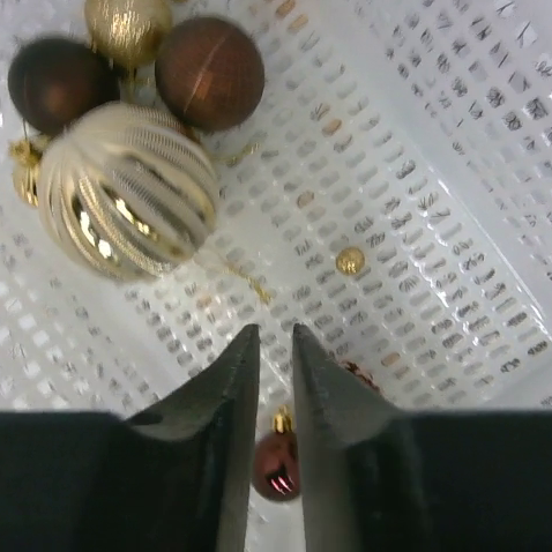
side offset from the gripper to the basket at <452, 136>: 0.080 meters to the right
left or right from the gripper to the gold glitter bauble at <128, 27>: left
the gold glitter bauble at <128, 27> approach depth from the gripper tips: 0.127 meters
the dark brown bauble at <210, 77> left/right of gripper: left
